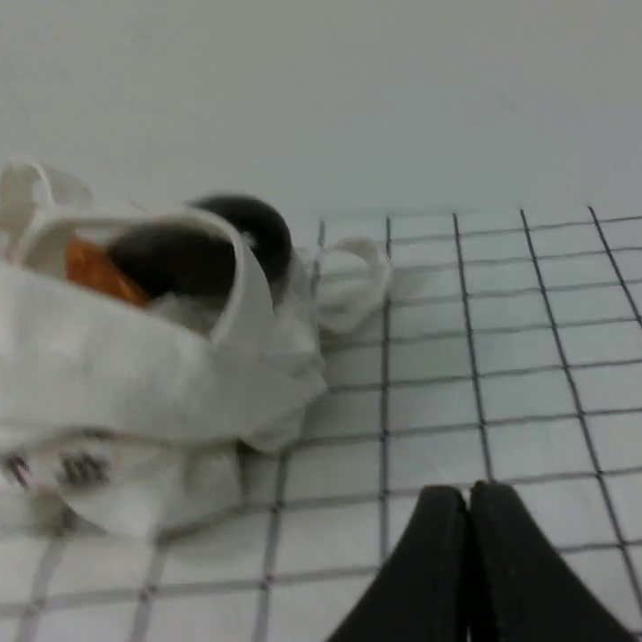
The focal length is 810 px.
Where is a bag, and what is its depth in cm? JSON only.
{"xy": [96, 402], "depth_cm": 29.1}
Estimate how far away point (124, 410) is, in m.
0.292
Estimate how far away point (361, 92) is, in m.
0.518
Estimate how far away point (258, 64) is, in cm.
50.3
